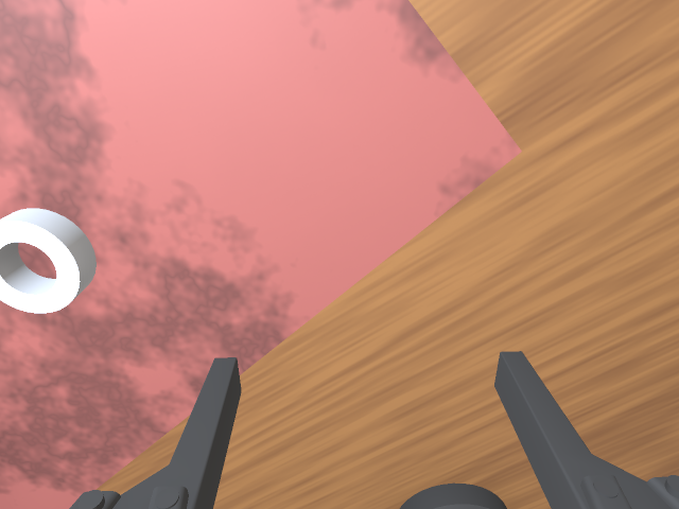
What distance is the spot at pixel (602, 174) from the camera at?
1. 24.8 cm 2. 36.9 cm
1
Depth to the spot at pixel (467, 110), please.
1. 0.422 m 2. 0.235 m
2
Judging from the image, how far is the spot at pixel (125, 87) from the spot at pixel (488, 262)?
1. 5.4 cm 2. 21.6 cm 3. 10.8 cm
2
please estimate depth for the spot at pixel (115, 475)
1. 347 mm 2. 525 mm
1
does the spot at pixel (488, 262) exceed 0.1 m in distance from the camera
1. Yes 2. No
1
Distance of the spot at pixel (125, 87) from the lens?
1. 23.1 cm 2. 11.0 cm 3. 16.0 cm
1
